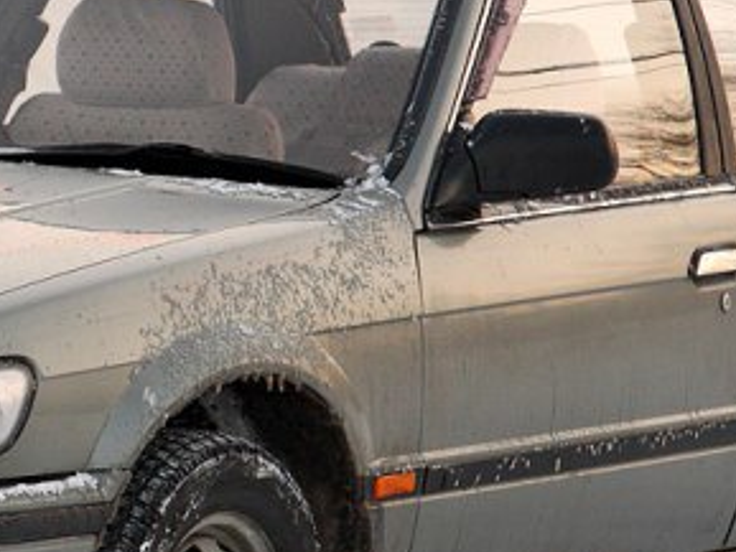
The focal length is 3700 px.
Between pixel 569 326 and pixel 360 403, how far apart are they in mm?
576

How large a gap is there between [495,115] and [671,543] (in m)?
1.00

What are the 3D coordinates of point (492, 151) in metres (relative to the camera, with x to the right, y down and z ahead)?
(0.20, -0.20, 5.84)

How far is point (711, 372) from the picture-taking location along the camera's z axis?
6.46 metres

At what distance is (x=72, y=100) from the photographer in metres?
6.21

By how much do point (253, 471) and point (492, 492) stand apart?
0.71m

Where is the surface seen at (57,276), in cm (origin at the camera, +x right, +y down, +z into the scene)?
(-43, 0, 511)

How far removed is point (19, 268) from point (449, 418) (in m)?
0.97

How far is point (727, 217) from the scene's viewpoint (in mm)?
6530

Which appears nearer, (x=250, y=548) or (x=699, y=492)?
(x=250, y=548)

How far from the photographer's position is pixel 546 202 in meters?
6.14

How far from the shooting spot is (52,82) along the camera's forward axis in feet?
20.7

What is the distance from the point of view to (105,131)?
6095 mm

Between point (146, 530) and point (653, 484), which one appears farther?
point (653, 484)

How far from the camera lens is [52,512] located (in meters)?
4.97

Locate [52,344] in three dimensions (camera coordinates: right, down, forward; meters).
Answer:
(-0.43, 0.09, 4.98)

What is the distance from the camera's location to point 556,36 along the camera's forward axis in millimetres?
6373

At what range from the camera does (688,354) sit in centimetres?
638

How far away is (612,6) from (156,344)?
5.50 ft

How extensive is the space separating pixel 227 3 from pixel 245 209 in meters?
0.86
